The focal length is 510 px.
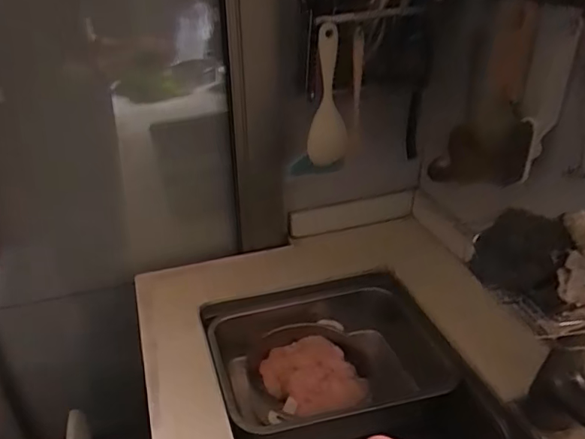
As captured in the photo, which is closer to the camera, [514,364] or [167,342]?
[167,342]

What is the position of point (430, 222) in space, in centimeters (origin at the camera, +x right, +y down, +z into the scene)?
(27.0, 0.8, 109.9)

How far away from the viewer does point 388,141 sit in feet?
3.273

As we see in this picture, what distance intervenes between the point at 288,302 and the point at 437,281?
37.8cm

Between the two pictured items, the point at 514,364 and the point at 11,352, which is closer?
the point at 11,352

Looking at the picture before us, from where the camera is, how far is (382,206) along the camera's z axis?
1.090 metres

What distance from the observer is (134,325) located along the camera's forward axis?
39.63 inches

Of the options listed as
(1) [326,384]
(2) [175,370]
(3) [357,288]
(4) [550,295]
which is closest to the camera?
(4) [550,295]

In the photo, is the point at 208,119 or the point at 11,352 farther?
the point at 208,119

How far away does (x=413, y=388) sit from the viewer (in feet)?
2.705

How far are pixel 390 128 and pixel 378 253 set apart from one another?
0.285m

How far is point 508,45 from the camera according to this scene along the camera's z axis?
86.8 cm

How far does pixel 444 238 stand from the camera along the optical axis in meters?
1.108

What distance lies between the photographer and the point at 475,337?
1.168 metres

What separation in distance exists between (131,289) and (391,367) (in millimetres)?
503

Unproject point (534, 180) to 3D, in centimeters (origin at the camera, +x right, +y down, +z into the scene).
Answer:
(32.4, -5.1, 77.6)

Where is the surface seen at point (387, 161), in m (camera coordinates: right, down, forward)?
(0.173, -0.108, 1.029)

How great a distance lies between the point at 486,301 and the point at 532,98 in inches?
19.32

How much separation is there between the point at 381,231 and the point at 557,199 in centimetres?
41.0

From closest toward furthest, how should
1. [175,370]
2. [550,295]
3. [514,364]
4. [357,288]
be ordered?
1. [550,295]
2. [175,370]
3. [357,288]
4. [514,364]

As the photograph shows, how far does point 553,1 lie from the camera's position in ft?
2.660

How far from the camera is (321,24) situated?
2.686ft

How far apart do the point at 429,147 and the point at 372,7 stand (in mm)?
269
